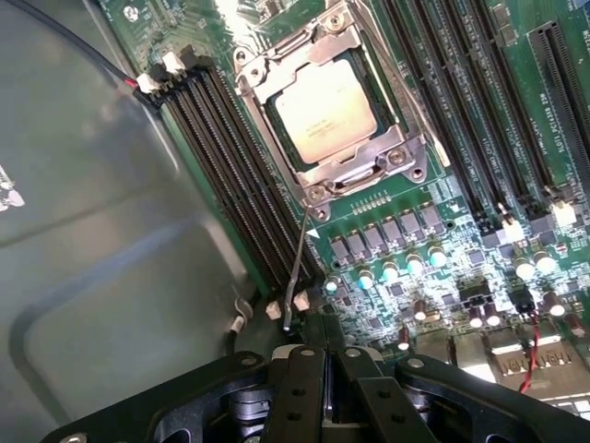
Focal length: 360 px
Q1. If y coordinates were measured upward from the bottom edge of the photo, which of the cpu or the thin socket lever would have the larger y?
A1. the cpu

Q2. In pixel coordinates where y counts downward from the top row, which of the cpu or the thin socket lever has the larger y value?
A2. the thin socket lever

